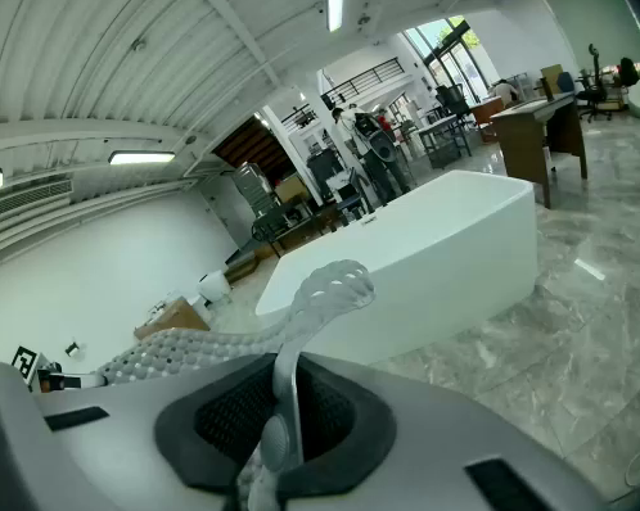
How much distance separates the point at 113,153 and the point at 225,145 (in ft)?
8.74

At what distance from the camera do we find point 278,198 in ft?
11.77

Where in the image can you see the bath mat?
(311, 303)

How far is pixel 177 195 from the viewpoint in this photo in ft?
11.88

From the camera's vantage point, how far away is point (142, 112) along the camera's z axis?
138.1 centimetres

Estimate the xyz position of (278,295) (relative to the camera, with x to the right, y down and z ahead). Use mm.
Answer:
(-217, 215, 994)

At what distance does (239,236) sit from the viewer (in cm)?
494.1

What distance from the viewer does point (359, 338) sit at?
923 millimetres

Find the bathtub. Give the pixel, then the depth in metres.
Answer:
(427, 263), 0.737 metres

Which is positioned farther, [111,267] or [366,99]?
[366,99]

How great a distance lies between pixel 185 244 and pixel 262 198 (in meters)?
1.88

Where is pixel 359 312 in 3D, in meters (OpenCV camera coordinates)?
(0.176, 0.250, 0.846)

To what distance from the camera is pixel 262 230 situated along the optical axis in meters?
3.42

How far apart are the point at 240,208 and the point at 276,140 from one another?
1.97 meters

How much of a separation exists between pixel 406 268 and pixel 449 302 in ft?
0.96

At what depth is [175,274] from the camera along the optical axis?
289.8 centimetres

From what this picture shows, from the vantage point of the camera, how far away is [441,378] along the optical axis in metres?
0.75

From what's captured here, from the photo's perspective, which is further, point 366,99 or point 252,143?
point 366,99

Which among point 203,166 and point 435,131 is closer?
point 435,131
